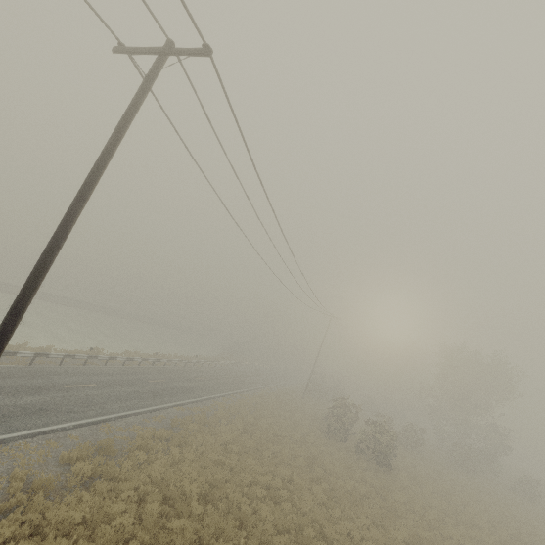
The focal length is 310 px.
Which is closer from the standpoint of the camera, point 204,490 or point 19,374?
point 204,490

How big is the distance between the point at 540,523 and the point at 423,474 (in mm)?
8438

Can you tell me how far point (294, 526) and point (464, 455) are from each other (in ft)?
99.7

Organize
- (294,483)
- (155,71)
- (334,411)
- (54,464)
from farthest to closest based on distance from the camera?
(334,411) > (294,483) > (54,464) > (155,71)

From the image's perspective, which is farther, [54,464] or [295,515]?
[295,515]

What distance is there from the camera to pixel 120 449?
561 inches

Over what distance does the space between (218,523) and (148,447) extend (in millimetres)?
5751

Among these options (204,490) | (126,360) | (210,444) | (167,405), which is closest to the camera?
(204,490)

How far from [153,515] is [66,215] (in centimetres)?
1011

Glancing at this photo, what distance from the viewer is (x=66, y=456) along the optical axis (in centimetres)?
1204

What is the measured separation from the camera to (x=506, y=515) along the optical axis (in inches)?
864

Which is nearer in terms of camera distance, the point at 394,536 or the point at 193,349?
the point at 394,536

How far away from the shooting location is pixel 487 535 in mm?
17556

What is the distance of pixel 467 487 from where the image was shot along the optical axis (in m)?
27.3

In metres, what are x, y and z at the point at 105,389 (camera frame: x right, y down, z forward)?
(-10.10, 7.16, 19.95)

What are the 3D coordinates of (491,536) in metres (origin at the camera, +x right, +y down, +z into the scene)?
(12.86, 15.44, 18.15)

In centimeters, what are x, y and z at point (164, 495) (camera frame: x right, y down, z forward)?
(-387, 814, 1196)

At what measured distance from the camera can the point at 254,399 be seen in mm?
30645

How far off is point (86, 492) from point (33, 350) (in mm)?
16161

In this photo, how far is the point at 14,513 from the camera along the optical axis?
9.07 m
